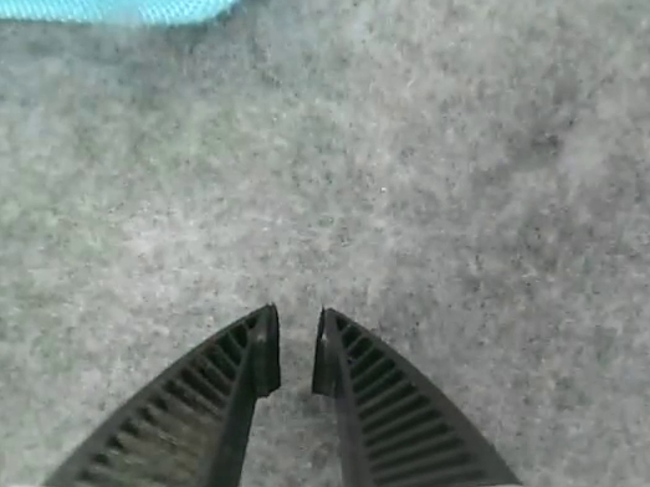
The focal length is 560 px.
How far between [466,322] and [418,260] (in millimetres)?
20

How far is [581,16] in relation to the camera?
15.4cm

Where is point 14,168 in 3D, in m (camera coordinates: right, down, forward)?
(-0.074, -0.018, 0.135)

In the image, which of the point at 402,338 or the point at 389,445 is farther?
the point at 402,338

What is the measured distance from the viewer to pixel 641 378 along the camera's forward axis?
14.6 cm

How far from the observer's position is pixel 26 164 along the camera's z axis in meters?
0.14

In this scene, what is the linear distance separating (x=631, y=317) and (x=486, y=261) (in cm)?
4.2

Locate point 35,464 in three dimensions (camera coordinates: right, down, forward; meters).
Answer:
(-0.066, 0.051, 0.130)

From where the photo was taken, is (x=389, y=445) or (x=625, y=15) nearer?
(x=389, y=445)

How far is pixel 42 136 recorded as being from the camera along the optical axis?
136 mm

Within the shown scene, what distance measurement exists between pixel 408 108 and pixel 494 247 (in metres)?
0.04

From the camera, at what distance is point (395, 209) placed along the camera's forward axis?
0.14m

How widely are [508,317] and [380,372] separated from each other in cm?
4.9

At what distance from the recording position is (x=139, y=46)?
0.14m

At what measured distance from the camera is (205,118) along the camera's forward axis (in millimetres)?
141

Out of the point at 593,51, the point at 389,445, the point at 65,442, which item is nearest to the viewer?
the point at 389,445

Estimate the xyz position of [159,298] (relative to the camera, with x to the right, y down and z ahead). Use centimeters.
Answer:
(-4.0, 1.3, 13.6)

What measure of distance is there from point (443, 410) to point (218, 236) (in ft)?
0.23

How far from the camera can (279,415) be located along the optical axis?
0.446 feet

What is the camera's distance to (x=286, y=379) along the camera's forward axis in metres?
0.14

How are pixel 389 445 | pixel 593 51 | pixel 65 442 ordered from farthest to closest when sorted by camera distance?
pixel 593 51 → pixel 65 442 → pixel 389 445

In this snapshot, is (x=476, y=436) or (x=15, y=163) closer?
(x=476, y=436)

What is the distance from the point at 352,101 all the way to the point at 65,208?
76mm
